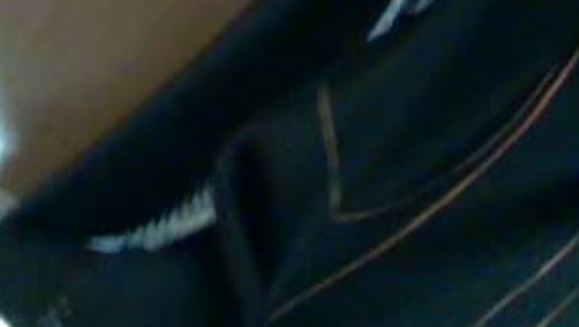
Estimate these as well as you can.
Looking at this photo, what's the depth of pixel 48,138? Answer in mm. 86 millimetres.
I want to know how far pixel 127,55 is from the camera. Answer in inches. 3.3 inches.
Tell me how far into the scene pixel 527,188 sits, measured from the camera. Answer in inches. 4.8 inches.
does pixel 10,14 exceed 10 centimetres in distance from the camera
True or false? False.
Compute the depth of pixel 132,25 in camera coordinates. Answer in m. 0.081 metres.
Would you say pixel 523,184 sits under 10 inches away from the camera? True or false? True.
